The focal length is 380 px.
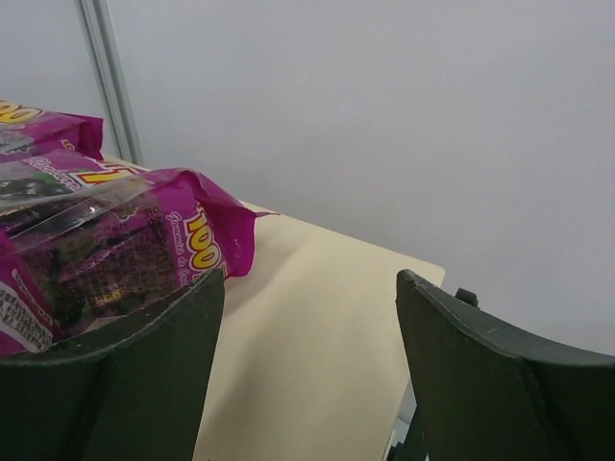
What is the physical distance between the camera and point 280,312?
0.204 metres

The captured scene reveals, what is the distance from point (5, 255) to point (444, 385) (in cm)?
13.0

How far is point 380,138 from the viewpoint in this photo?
0.390m

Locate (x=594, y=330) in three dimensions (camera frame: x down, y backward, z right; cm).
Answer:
(9.4, -35.8, 27.3)

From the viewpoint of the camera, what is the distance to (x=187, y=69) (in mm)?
498

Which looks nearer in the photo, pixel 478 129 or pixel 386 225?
pixel 478 129

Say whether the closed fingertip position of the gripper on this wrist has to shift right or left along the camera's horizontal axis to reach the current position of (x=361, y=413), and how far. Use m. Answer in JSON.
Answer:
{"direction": "right", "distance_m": 0.023}

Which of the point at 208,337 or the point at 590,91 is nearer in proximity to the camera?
the point at 208,337

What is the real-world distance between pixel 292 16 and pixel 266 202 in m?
0.237

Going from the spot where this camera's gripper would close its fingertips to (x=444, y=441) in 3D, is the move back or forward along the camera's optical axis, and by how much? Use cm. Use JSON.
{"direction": "back", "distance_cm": 5.4}

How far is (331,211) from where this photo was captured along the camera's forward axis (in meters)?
0.472

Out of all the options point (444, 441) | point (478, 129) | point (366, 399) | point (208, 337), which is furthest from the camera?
point (478, 129)

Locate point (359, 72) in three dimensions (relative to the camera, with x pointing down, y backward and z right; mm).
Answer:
(-159, -369, 47)

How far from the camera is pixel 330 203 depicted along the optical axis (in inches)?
18.40

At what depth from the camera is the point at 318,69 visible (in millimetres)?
392

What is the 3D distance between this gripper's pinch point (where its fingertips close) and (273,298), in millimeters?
69

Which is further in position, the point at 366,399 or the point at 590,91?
the point at 590,91

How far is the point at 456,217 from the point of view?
383 mm

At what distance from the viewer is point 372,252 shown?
0.249 m

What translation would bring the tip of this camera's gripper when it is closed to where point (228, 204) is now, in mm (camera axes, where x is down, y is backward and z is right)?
(-31, -28, -38)

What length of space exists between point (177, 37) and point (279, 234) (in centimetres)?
37.2

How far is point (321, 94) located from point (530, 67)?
19.8 cm

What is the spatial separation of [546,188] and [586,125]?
58 millimetres

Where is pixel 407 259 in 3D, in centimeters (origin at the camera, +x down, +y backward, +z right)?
(1.7, -24.4, 6.2)

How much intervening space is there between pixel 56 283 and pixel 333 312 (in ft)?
0.425

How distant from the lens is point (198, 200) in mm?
162

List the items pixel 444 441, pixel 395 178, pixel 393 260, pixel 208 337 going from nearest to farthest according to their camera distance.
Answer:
1. pixel 444 441
2. pixel 208 337
3. pixel 393 260
4. pixel 395 178
